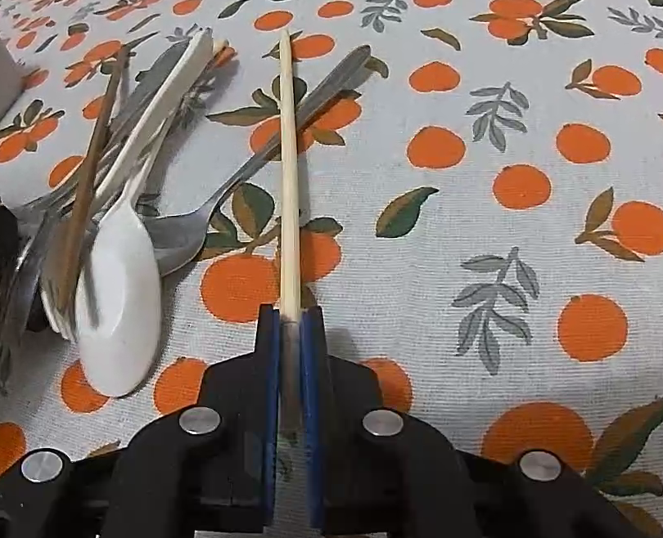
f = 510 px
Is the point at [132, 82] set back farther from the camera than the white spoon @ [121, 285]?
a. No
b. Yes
b
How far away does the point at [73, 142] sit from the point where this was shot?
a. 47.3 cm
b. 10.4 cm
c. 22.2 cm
c
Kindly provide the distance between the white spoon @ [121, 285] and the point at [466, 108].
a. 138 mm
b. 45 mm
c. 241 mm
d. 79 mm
a
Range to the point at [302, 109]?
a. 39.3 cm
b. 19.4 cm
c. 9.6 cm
b
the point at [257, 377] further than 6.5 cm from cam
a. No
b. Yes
b
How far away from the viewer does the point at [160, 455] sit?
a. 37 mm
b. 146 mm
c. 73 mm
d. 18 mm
c
